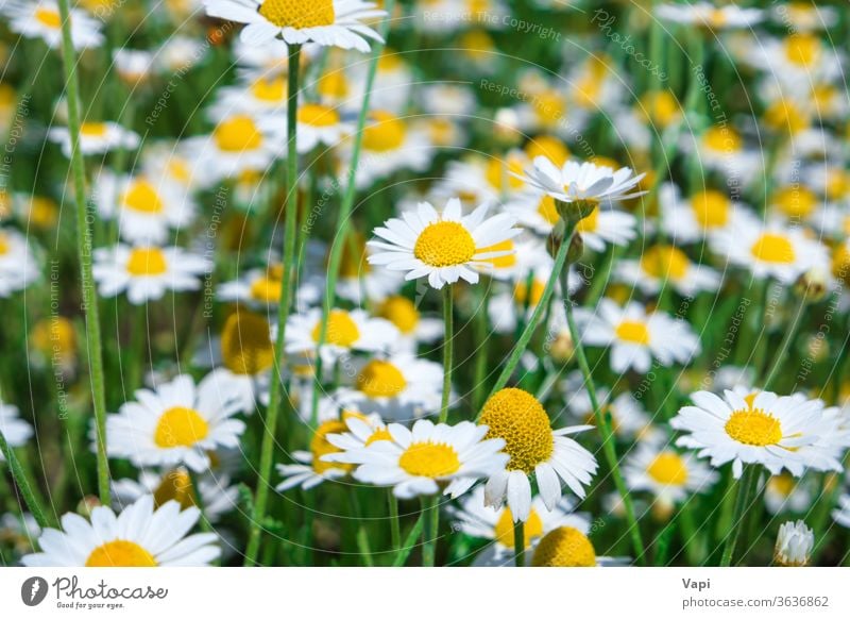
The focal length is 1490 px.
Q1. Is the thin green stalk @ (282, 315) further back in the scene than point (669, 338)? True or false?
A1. false

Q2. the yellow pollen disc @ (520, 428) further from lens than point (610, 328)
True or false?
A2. false

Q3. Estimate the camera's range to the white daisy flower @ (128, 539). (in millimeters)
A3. about 256 millimeters

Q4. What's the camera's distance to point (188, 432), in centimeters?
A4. about 28.5 centimeters

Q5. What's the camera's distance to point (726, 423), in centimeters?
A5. about 25.5 centimeters

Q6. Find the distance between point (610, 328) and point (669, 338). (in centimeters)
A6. about 1.4 centimeters

